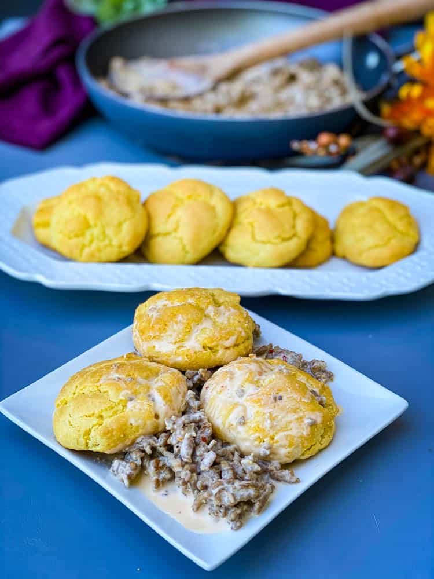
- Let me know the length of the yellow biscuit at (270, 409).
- Roughly 2.6 in.
